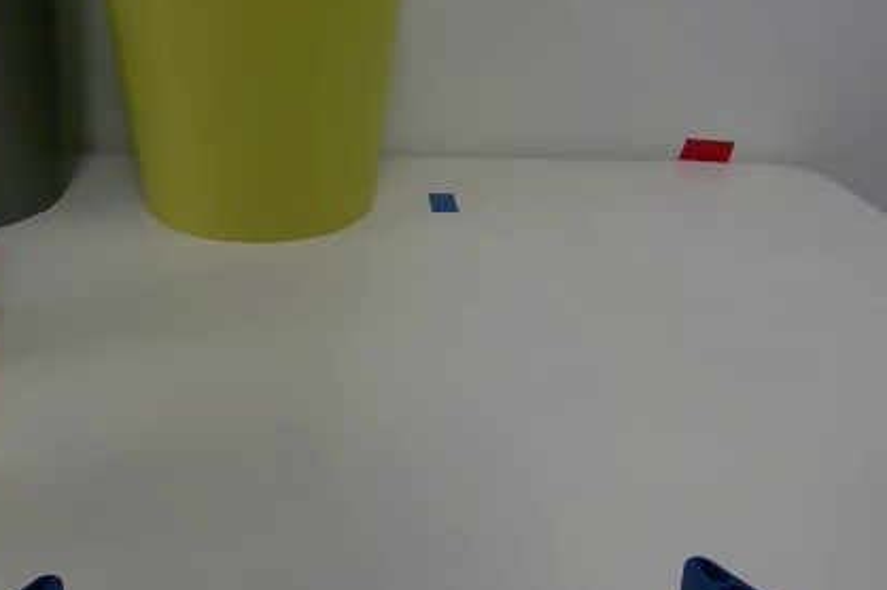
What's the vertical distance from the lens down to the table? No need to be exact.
The lens's height over the table is 22 centimetres.

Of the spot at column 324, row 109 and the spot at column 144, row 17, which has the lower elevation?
Of the spot at column 324, row 109 and the spot at column 144, row 17, the spot at column 324, row 109 is lower.

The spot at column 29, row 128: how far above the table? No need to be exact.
Measured up from the table, the spot at column 29, row 128 is at 6 centimetres.

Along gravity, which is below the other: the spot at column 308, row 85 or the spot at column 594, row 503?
The one that's lower is the spot at column 594, row 503.

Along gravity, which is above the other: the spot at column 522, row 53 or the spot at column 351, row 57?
Of the spot at column 522, row 53 and the spot at column 351, row 57, the spot at column 351, row 57 is higher.

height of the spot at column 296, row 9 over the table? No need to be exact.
The spot at column 296, row 9 is 14 centimetres above the table.

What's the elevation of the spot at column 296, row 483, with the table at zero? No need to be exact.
Relative to the table, the height of the spot at column 296, row 483 is 0 centimetres.

